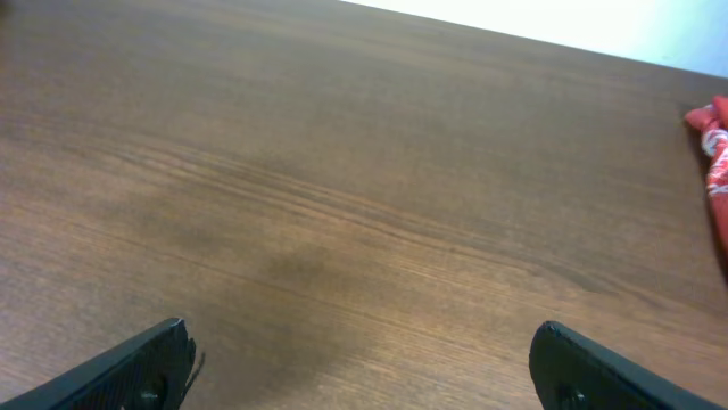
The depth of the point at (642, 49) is 52.5 cm.
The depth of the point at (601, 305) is 27.7 cm.
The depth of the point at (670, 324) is 27.2 cm.
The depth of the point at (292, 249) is 28.6 cm.
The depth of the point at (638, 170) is 37.9 cm.
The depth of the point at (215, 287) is 26.1 cm.
